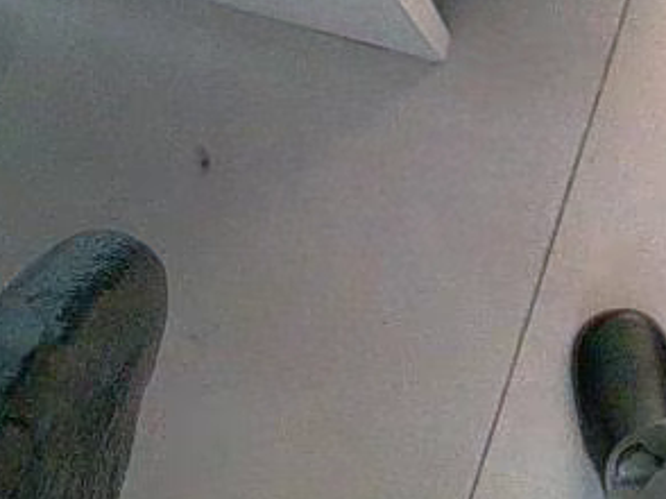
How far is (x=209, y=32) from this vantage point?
65.6cm

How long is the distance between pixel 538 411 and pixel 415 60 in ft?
0.83

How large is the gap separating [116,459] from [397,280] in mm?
555

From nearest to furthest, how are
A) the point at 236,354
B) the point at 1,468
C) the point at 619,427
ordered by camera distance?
the point at 1,468 < the point at 619,427 < the point at 236,354

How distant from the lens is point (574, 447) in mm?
622

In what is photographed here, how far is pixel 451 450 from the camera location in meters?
0.64

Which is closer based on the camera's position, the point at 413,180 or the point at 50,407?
the point at 50,407

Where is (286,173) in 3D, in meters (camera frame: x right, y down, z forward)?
(-0.032, -0.053, 0.653)

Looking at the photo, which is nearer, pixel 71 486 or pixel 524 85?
pixel 71 486

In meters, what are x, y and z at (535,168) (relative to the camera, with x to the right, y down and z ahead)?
(0.137, -0.054, 0.617)

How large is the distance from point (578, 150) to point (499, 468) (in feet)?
0.74

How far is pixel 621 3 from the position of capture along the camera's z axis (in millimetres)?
601

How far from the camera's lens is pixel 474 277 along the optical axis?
24.89 inches

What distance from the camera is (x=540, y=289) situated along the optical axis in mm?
625

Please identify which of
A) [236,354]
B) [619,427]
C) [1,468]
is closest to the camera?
[1,468]

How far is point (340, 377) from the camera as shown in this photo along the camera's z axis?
0.65m

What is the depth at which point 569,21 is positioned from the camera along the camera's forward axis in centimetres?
60.5

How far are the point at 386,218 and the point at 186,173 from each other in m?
0.15

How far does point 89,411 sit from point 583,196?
569 mm

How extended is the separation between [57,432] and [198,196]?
0.60 metres

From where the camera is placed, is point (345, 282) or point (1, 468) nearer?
point (1, 468)

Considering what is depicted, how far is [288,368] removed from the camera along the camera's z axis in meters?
0.66

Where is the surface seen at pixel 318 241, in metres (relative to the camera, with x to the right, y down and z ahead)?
(-0.009, -0.006, 0.653)
